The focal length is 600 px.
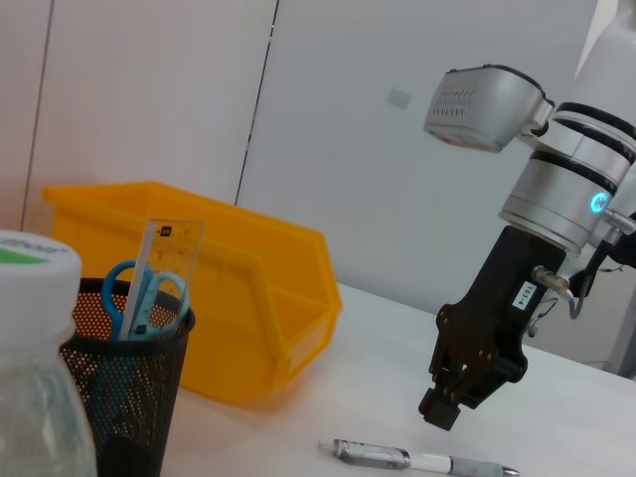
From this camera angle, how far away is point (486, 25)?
76.2 cm

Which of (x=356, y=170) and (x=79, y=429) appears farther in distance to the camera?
(x=356, y=170)

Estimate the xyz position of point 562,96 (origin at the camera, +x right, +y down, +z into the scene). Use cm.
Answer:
(30.8, -17.7, 75.0)

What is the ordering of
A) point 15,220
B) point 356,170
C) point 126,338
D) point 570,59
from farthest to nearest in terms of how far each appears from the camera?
point 356,170, point 570,59, point 15,220, point 126,338

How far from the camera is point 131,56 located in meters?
0.59

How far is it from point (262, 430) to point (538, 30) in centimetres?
59.3

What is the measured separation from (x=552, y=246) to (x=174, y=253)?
10.15 inches

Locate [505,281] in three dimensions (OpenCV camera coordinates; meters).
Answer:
(0.133, 0.028, 0.416)

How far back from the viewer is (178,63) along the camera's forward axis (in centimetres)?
66.0

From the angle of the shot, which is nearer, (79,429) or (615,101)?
(79,429)

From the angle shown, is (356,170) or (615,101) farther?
(356,170)

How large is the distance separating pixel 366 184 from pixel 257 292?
457 mm

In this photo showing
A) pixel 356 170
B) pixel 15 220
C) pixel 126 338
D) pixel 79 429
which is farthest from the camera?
pixel 356 170

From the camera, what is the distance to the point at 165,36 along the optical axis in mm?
625

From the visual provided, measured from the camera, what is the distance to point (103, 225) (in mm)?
447

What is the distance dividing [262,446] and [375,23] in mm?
591

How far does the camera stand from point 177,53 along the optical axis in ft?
2.14

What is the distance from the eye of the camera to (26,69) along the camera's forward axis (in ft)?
1.56

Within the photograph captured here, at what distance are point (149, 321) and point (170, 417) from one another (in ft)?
0.21

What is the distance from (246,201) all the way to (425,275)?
28.2cm

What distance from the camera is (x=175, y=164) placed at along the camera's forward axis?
2.347 ft

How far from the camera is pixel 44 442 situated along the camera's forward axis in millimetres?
146

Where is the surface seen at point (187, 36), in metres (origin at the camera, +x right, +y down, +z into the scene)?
(-0.135, -0.223, 0.661)
